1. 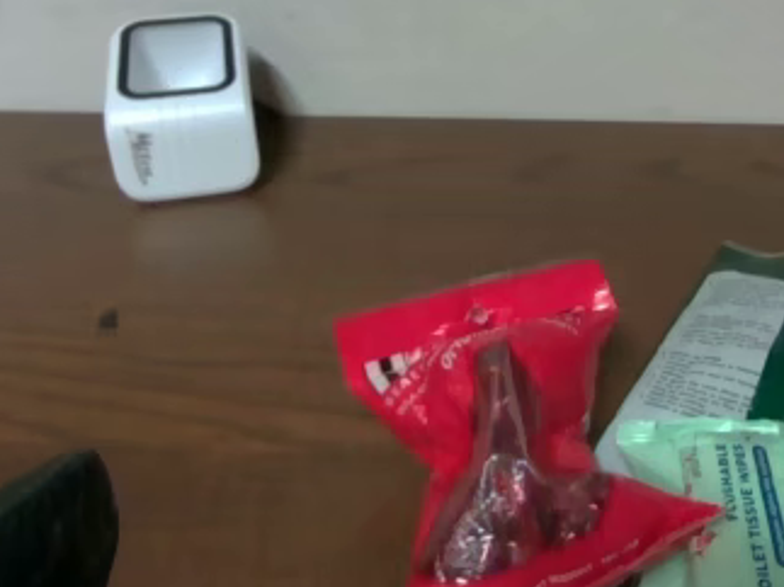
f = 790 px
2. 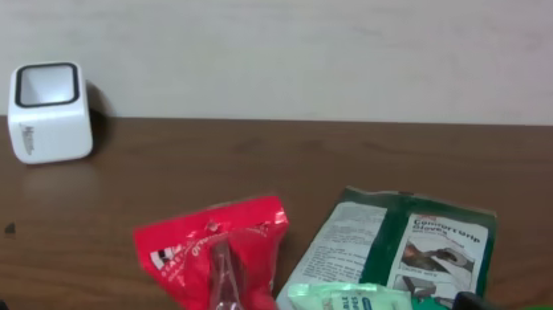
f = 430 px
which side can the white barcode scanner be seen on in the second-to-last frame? left
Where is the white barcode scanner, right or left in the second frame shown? left
